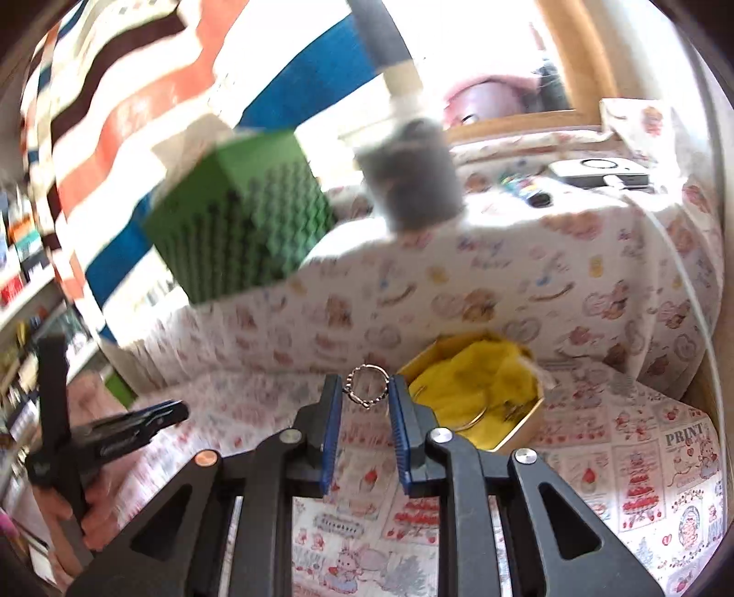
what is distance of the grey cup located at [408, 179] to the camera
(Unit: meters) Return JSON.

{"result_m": 0.192}

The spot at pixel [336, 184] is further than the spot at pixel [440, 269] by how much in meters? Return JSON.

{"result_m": 0.104}

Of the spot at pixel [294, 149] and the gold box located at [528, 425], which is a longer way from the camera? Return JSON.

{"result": "spot at pixel [294, 149]"}

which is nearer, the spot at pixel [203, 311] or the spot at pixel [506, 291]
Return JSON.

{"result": "spot at pixel [506, 291]"}

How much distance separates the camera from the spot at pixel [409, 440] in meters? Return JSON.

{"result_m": 0.080}

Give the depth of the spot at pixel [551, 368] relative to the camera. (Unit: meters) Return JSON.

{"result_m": 0.217}

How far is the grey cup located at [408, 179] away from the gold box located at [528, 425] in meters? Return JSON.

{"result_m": 0.193}

